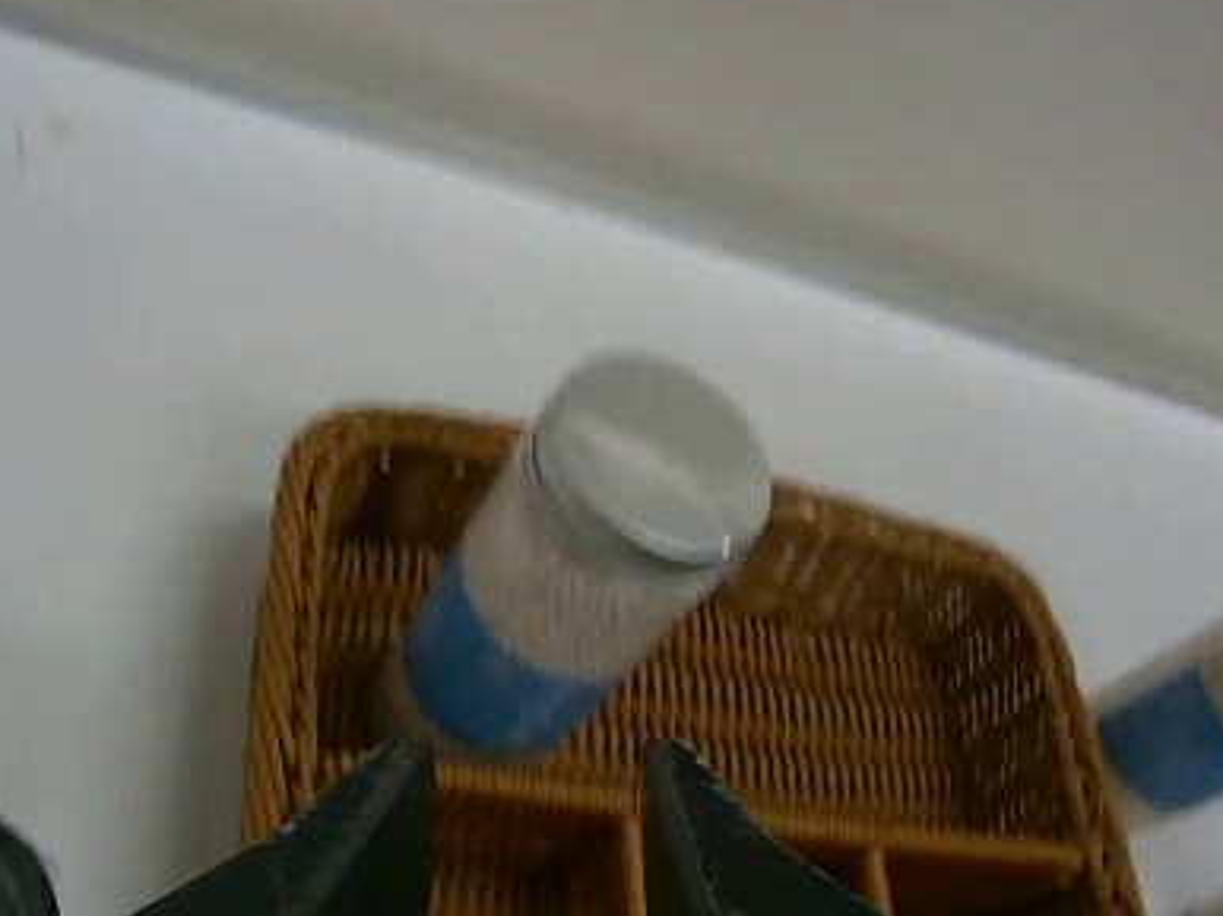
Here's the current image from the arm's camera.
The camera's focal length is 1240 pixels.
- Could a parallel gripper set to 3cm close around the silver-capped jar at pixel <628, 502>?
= Nope.
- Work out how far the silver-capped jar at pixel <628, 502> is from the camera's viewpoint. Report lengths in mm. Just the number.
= 271
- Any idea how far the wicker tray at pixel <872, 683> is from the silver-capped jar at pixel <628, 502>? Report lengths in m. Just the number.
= 0.238
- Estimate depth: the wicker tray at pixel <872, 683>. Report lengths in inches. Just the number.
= 18.9
